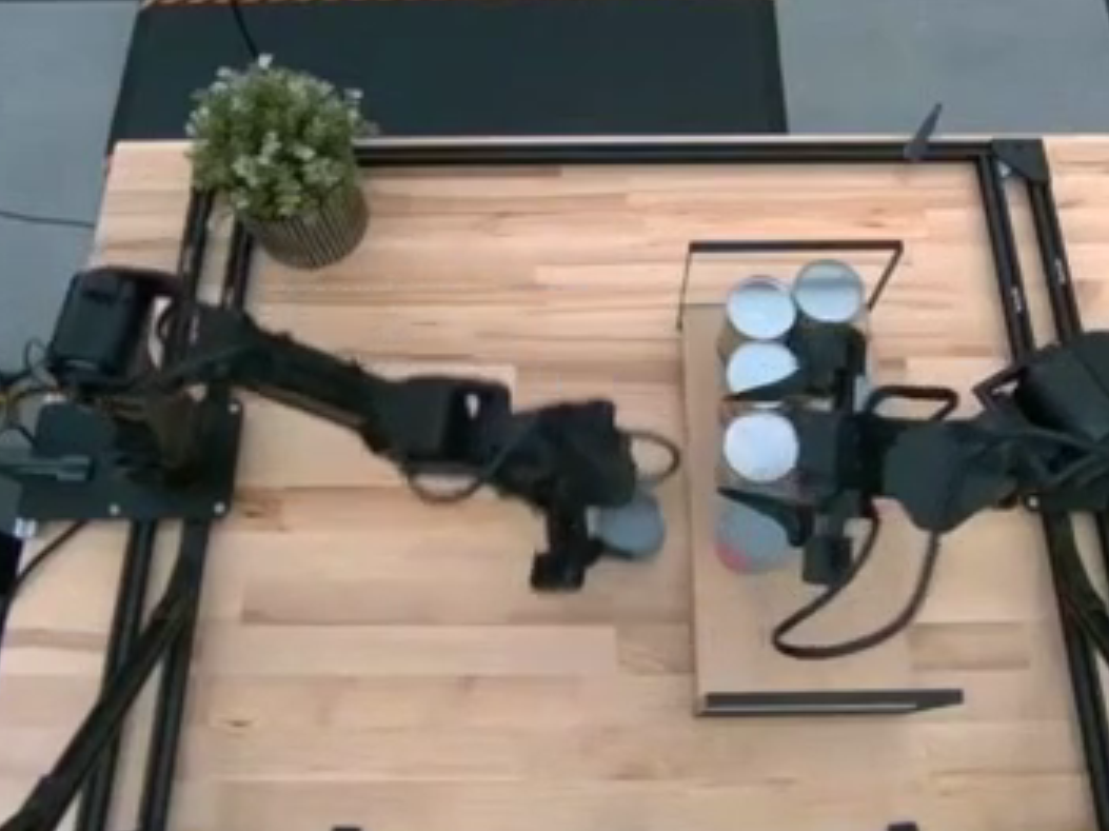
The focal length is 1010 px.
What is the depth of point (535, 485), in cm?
86.4
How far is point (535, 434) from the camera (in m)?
0.783
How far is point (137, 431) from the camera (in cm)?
86.7
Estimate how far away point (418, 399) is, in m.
0.791
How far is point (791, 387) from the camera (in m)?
0.724
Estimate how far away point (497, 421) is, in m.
0.812
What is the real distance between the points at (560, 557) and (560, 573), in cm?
1.4
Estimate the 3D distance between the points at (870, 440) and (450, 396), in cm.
33.6
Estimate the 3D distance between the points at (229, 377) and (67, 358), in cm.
10.5
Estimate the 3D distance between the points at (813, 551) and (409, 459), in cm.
32.1
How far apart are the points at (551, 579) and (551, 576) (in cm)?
0.3
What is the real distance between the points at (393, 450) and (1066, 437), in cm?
48.8
